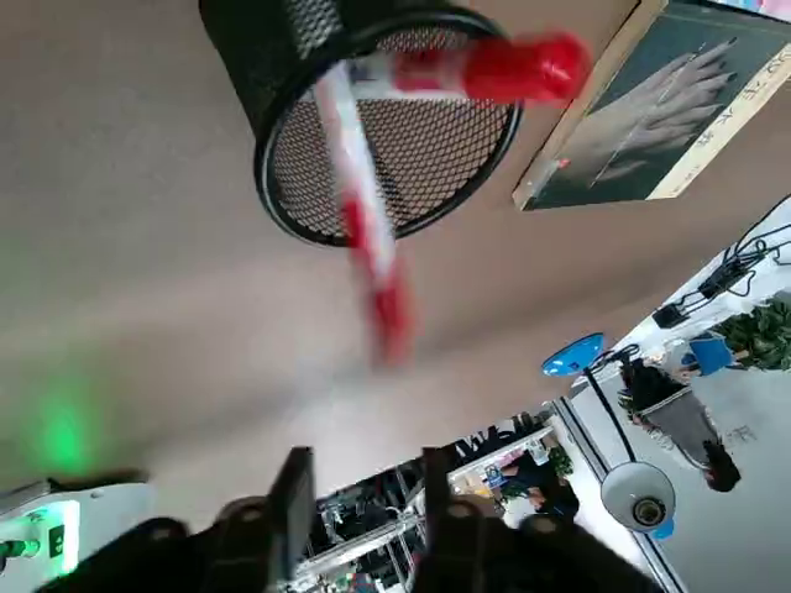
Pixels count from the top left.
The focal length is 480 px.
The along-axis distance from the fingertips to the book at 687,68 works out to 8 inches.
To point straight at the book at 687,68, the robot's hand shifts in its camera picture up.
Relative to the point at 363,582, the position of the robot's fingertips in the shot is higher.
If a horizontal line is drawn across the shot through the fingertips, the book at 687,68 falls above it.
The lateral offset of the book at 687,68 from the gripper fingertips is 8 inches to the right.
